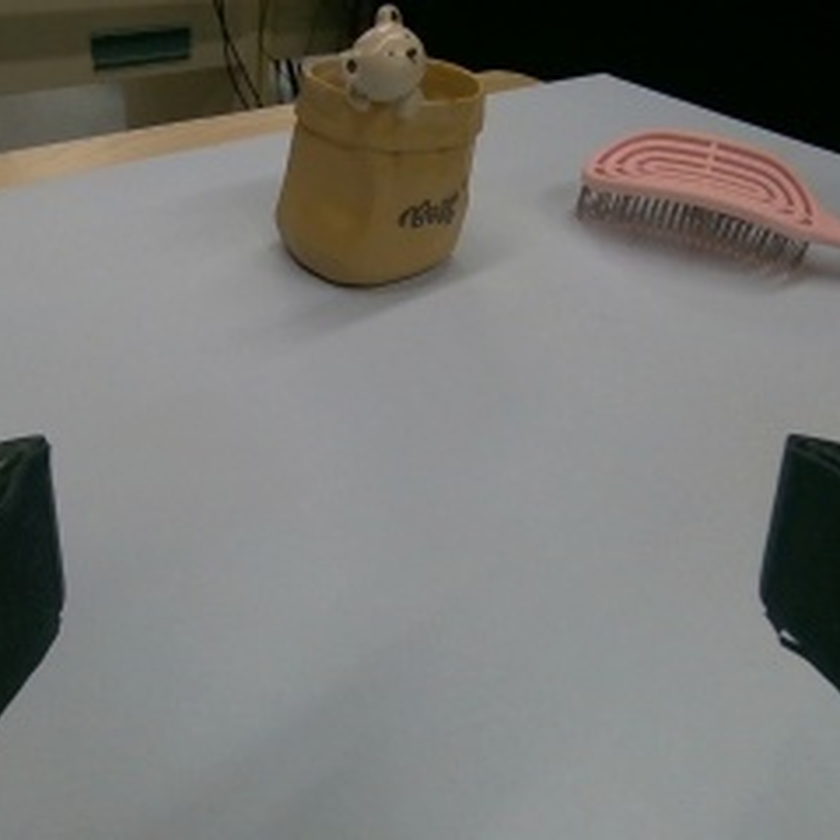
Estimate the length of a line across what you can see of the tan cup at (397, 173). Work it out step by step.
Actual size: about 7.3 cm
Edges: (293, 155), (466, 185)
Size in pixels = sqrt((466 - 293)^2 + (185 - 155)^2) = 176 px
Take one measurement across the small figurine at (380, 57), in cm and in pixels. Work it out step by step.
Actual size: about 2.7 cm
Edges: (348, 52), (424, 65)
Size in pixels = sqrt((424 - 348)^2 + (65 - 52)^2) = 77 px
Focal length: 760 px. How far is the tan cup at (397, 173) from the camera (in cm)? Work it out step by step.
Depth = focal length * actual size / size in pixels = 760 * 7.3 / 176 = 31.5 cm
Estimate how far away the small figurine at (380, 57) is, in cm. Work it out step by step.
Depth = focal length * actual size / size in pixels = 760 * 2.7 / 77 = 26.6 cm
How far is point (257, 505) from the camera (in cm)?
22.4
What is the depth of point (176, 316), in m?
0.30
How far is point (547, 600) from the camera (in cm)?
20.6
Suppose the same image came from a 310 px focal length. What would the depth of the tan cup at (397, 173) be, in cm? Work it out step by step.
Depth = focal length * actual size / size in pixels = 310 * 7.3 / 176 = 12.9 cm
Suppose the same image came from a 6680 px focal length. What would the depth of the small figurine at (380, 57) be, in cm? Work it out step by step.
Depth = focal length * actual size / size in pixels = 6680 * 2.7 / 77 = 234.2 cm
